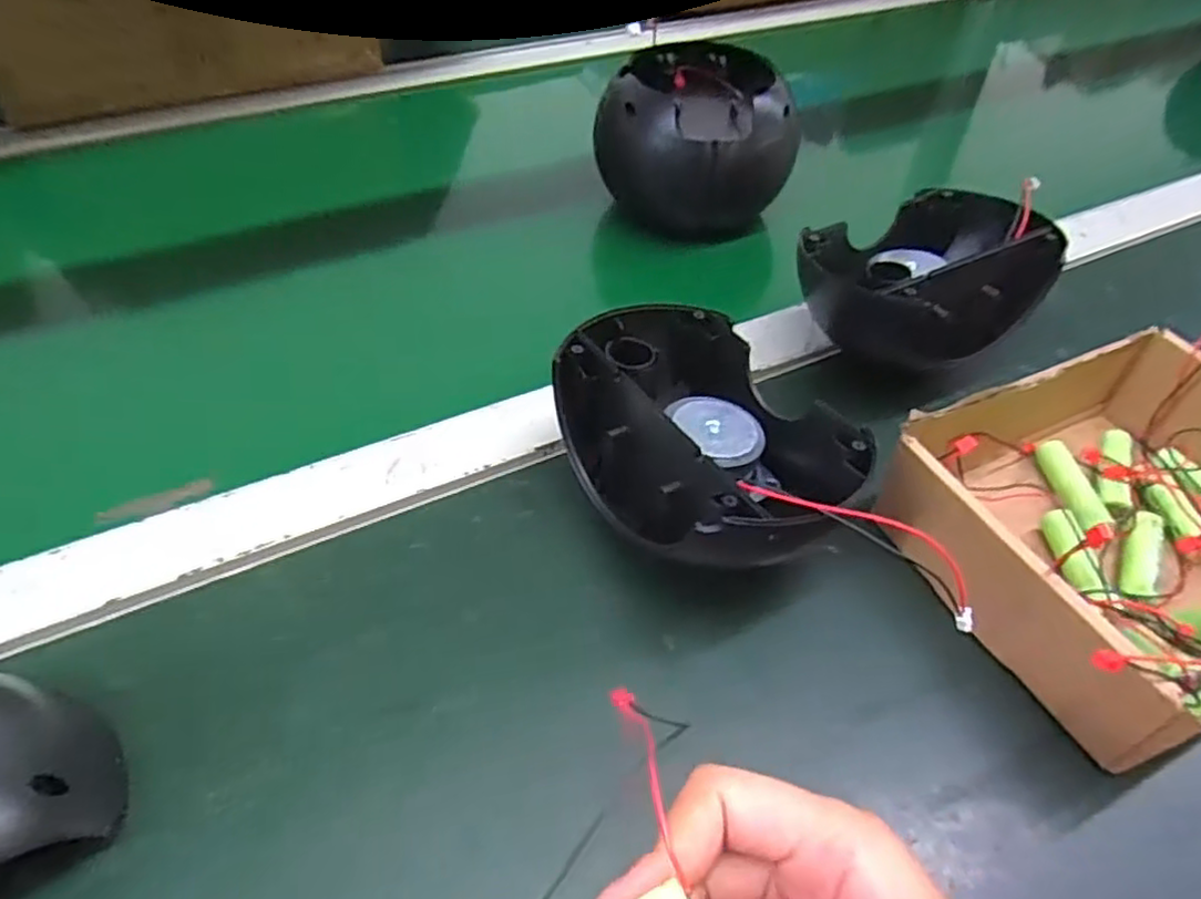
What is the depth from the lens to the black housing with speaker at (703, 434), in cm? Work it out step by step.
Edge pixels: (571, 331), (828, 536)
Physical span across the view ~ 14.3 cm
Apparent span = sqrt((828 - 571)**2 + (536 - 331)**2) = 329 px
Focal length ~ 750 px
Distance from the camera = focal length * physical span / apparent span = 750 * 14.3 / 329 = 32.6 cm
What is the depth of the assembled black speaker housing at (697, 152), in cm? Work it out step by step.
Edge pixels: (593, 140), (801, 140)
Physical span across the view ~ 13.9 cm
Apparent span = 801 - 593 = 208 px
Distance from the camera = focal length * physical span / apparent span = 750 * 13.9 / 208 = 50.1 cm
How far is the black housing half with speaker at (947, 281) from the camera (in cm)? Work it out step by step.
Edge pixels: (812, 318), (1066, 237)
Physical span across the view ~ 14.4 cm
Apparent span = sqrt((1066 - 812)**2 + (318 - 237)**2) = 267 px
Distance from the camera = focal length * physical span / apparent span = 750 * 14.4 / 267 = 40.4 cm
